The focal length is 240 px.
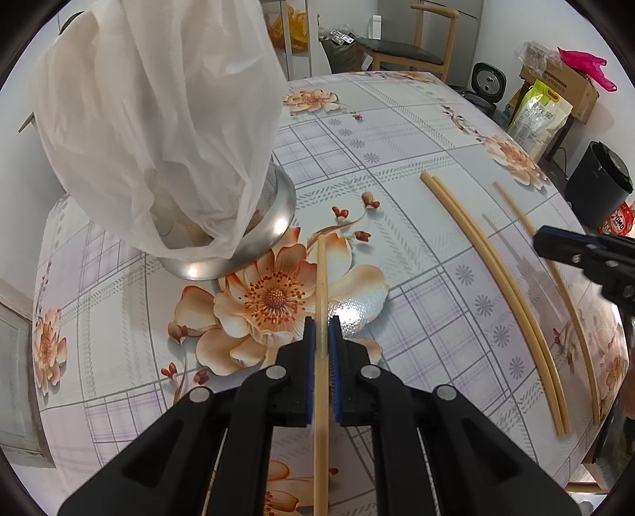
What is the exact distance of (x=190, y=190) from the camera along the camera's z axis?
0.080 metres

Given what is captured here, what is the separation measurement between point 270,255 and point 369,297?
6.6cm

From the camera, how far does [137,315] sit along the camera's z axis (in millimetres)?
135

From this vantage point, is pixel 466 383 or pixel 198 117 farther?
pixel 466 383

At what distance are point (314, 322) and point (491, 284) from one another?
120 millimetres

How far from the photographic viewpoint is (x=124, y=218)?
79 mm

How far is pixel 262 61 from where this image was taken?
59mm

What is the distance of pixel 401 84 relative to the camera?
0.944 feet

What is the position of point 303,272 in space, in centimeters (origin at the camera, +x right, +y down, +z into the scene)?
(-0.9, 0.3, 14.4)

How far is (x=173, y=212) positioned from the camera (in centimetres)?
9.0

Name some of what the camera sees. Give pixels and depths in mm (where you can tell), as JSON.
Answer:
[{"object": "black bin", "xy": [599, 186]}, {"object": "white plastic bag", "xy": [158, 118], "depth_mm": 51}, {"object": "bamboo chopstick", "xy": [322, 273], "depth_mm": 143}, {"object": "steel utensil holder", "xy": [274, 230], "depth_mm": 154}]

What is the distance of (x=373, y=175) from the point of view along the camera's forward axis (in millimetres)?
182

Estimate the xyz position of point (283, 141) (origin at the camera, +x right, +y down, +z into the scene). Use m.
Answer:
(-0.032, -0.120, 0.210)

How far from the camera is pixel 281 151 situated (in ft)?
0.666

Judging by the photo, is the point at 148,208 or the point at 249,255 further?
the point at 249,255

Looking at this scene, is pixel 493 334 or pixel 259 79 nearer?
pixel 259 79

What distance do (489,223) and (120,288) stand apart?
296 mm

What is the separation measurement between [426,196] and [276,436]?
0.189 metres
